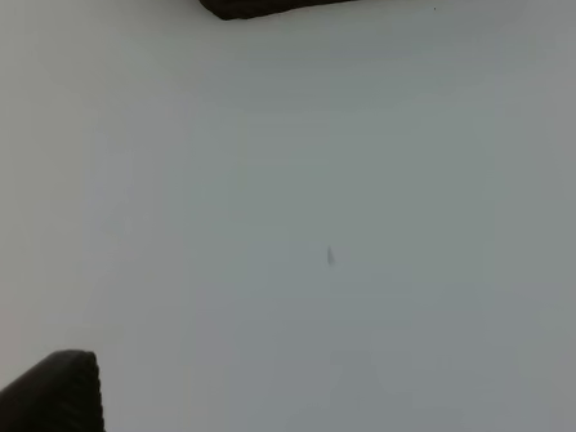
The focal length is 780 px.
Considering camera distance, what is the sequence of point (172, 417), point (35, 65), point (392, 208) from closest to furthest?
point (172, 417) → point (392, 208) → point (35, 65)

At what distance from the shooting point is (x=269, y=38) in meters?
0.519

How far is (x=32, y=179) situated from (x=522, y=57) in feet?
1.026

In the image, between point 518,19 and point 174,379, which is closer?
point 174,379

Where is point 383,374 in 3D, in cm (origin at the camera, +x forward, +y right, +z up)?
(38.3, 4.7, -7.7)

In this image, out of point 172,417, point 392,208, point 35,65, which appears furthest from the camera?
point 35,65

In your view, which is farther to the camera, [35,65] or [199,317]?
[35,65]

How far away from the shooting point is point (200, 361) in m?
0.393

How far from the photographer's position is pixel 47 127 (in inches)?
19.00

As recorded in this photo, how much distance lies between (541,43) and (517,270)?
0.583 feet

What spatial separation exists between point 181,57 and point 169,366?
0.214 metres

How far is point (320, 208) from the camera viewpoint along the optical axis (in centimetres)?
44.1

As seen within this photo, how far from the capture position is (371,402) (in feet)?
1.232

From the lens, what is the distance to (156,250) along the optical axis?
16.95 inches

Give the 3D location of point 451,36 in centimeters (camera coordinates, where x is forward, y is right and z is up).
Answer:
(51.4, 10.9, 12.0)

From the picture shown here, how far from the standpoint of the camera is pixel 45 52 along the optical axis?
1.699ft

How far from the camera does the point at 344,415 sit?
373 millimetres

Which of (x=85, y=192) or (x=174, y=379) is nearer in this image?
(x=174, y=379)

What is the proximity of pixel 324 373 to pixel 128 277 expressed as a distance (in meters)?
0.117

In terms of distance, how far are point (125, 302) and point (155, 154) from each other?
0.321ft

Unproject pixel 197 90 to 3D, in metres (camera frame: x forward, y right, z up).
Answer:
(0.495, -0.057, 0.079)

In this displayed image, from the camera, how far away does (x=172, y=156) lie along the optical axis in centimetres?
46.6

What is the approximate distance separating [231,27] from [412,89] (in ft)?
0.431
